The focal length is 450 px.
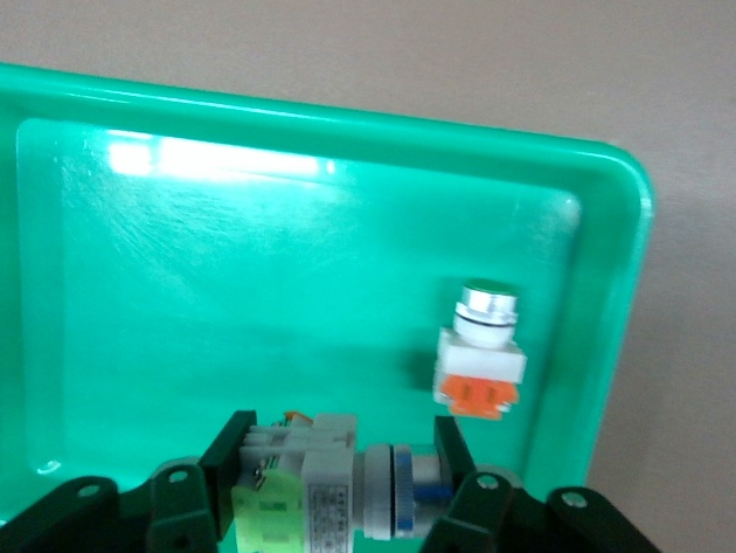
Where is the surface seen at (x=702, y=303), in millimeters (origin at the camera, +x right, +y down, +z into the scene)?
(173, 14, 230)

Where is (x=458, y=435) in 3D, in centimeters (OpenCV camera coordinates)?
(2.8, 5.0, 14.0)

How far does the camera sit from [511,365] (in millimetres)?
211

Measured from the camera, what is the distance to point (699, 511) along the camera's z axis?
0.828ft

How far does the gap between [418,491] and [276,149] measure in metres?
0.17

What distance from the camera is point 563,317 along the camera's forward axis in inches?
9.13

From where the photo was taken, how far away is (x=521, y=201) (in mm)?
225

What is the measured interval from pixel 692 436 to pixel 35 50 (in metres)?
0.40

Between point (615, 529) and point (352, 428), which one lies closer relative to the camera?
point (615, 529)

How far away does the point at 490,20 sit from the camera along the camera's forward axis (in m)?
0.21

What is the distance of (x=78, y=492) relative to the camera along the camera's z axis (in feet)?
0.34

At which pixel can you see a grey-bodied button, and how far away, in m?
(335, 488), 0.125 m

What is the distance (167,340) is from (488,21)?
23.3cm

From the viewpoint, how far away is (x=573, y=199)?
222mm

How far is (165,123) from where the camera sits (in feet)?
0.72

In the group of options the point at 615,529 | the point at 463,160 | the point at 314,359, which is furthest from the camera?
the point at 314,359

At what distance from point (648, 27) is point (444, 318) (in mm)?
167

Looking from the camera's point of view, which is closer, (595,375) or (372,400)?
(595,375)
